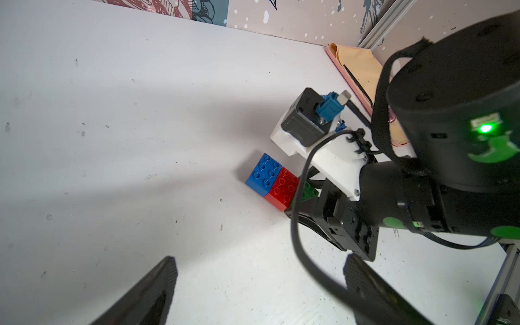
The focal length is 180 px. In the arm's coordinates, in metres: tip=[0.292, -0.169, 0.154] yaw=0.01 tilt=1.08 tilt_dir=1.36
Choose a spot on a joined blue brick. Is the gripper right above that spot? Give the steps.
Joined blue brick: at (262, 177)
Spot straight below the gripper: (211, 273)
Offset right in the picture ≈ 0.054 m
Offset up in the picture ≈ 0.110 m
Picture right, in the arm's axes = (cos(yaw), sin(yaw)) = (cos(0.01), sin(0.01)) = (1.000, 0.010)
Picture up, in the arm's axes = (-sin(yaw), cos(yaw)) = (-0.010, 1.000)
Move = offset right × picture right + offset up × picture up = 0.054 × (1.000, 0.010) + 0.110 × (-0.010, 1.000) = (0.053, 0.111) m
Target = tip + move = (0.292, -0.169) + (0.053, 0.111) = (0.345, -0.058) m
Length of the move = √(0.053² + 0.111²) = 0.123 m
Lined up (within 0.02 m)? 0.123 ≥ 0.02, so no
